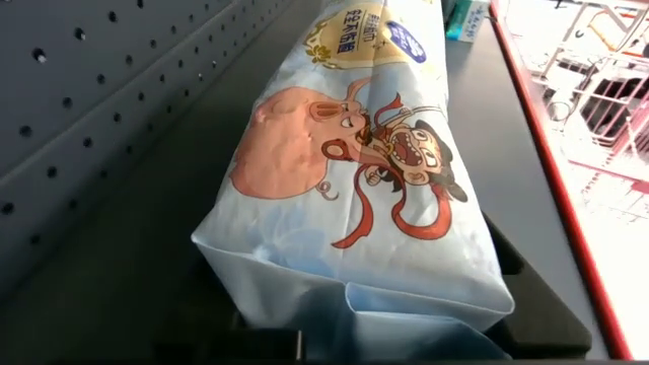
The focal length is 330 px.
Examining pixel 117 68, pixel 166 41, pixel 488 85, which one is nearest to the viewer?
pixel 117 68

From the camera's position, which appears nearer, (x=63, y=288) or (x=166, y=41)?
(x=63, y=288)

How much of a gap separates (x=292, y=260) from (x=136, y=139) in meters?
0.20

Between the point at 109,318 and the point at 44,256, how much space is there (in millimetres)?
49

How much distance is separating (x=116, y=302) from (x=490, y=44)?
48.7 cm

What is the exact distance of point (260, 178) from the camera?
3.07 inches

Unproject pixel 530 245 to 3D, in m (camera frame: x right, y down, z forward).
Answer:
(0.131, 0.039, 0.211)

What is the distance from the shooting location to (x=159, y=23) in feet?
0.74

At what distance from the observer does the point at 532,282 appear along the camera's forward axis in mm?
75

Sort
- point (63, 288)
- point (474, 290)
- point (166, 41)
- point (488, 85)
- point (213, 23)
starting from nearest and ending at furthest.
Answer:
point (474, 290) → point (63, 288) → point (166, 41) → point (213, 23) → point (488, 85)

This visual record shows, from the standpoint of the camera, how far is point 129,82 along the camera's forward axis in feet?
0.68

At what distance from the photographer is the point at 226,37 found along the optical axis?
0.31 metres

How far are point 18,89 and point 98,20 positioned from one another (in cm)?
5.9

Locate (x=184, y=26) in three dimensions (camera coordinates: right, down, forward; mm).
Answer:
(-104, -118, 250)

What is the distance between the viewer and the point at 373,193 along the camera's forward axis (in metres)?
0.08

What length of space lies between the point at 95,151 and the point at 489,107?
32.9 centimetres

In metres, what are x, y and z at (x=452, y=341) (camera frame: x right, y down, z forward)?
(0.026, 0.032, 0.067)

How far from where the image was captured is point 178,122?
25.6cm

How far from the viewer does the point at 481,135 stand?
297mm

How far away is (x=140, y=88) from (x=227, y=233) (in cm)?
19.0

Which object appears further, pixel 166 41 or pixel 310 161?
pixel 166 41

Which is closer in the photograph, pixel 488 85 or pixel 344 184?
pixel 344 184

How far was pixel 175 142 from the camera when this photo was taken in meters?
0.24
